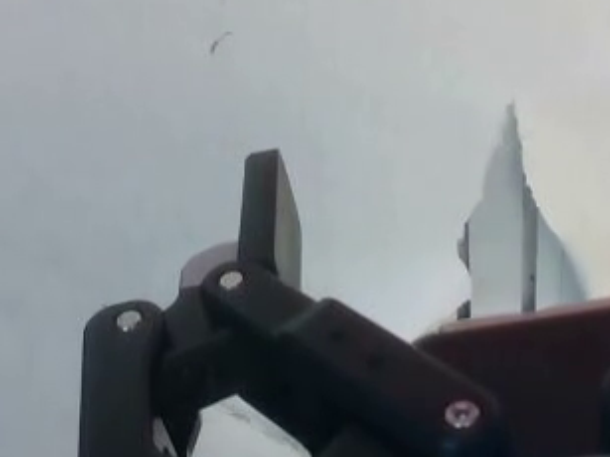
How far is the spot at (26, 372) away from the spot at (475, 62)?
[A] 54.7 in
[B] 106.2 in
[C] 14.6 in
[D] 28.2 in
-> [C] 14.6 in
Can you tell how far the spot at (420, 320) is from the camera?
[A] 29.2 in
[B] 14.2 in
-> [A] 29.2 in
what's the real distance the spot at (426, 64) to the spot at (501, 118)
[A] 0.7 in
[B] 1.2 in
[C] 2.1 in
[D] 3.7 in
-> [C] 2.1 in
